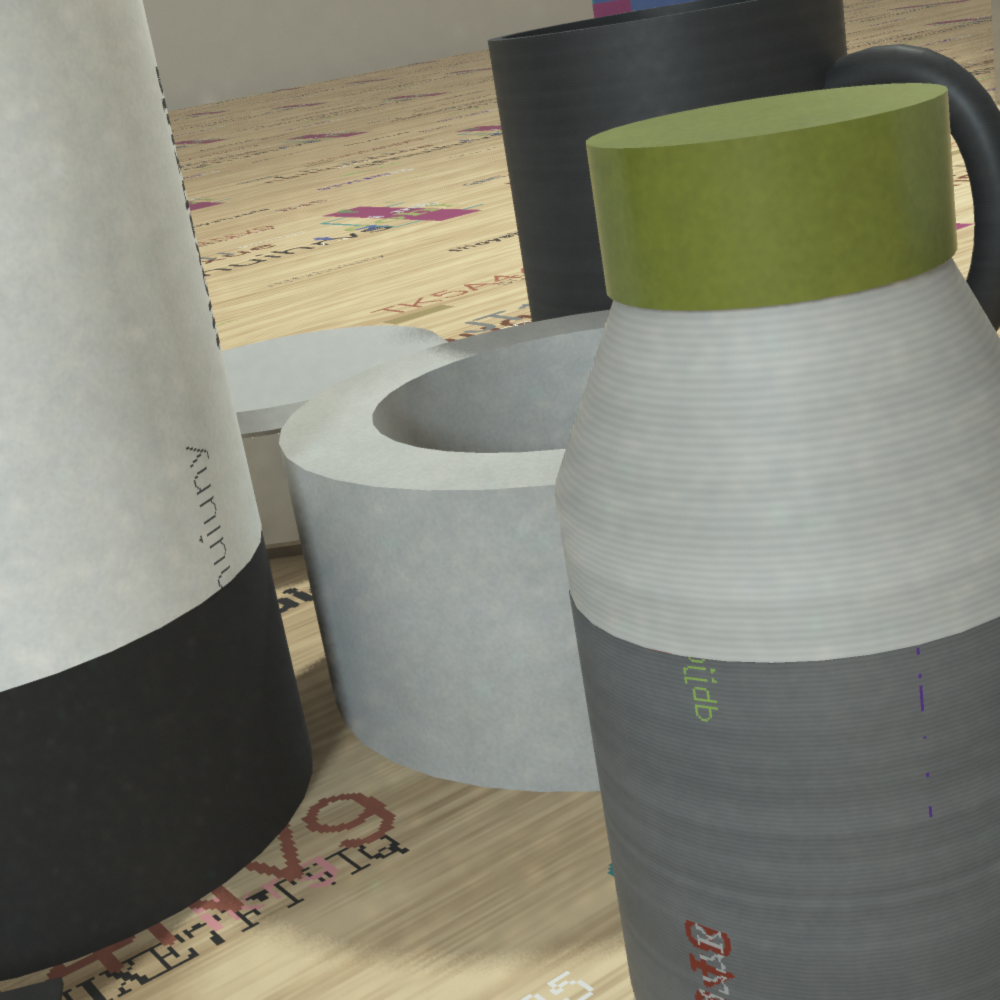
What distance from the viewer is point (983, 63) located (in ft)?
3.806

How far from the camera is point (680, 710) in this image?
12.4 cm

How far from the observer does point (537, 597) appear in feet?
0.688

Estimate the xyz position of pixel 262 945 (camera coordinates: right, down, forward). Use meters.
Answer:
(-0.031, 0.059, 0.195)

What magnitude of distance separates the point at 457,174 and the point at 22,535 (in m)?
0.867

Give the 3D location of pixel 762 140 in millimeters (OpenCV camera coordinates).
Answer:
(20, -27, 111)

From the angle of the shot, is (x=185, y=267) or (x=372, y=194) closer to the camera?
(x=185, y=267)

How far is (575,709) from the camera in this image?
21.5cm

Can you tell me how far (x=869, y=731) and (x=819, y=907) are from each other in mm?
17

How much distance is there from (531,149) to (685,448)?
0.665ft

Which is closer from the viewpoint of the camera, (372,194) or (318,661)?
(318,661)

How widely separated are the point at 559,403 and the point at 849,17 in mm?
1987

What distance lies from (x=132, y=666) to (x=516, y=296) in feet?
1.318

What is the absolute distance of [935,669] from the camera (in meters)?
0.118

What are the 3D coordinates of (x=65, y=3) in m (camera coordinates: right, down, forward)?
(-0.053, -0.061, 0.181)

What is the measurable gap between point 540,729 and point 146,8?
9.293ft

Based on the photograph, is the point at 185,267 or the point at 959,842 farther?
the point at 185,267

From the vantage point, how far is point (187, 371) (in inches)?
8.00

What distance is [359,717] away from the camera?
243 mm

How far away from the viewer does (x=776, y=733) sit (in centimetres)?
12.0

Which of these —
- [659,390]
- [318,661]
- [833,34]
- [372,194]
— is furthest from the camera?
[372,194]

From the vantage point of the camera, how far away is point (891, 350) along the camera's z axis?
0.116 metres

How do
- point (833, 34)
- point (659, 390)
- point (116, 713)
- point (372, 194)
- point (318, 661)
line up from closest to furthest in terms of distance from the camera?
point (659, 390) → point (116, 713) → point (318, 661) → point (833, 34) → point (372, 194)
